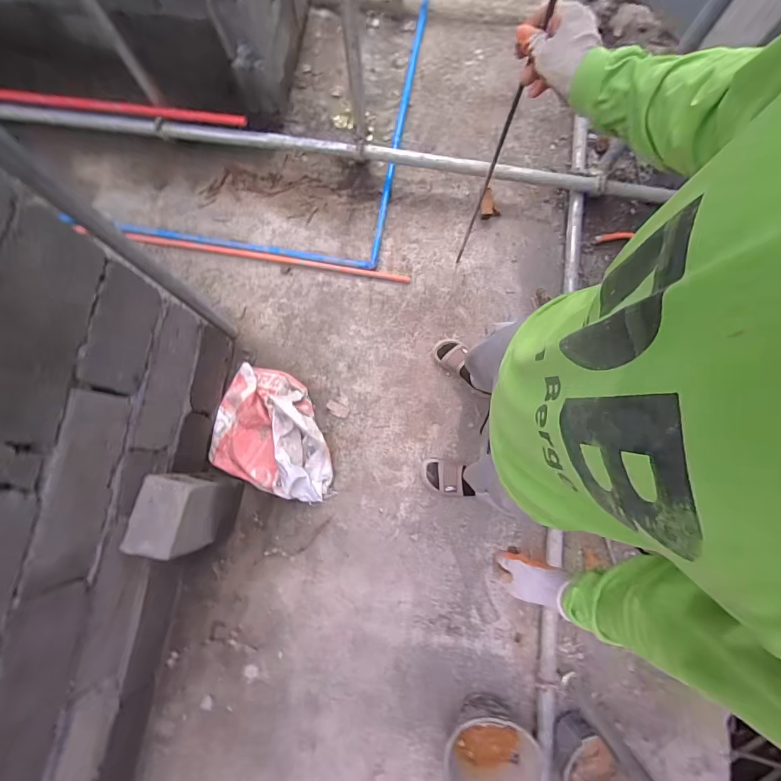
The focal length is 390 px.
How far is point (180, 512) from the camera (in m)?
1.095
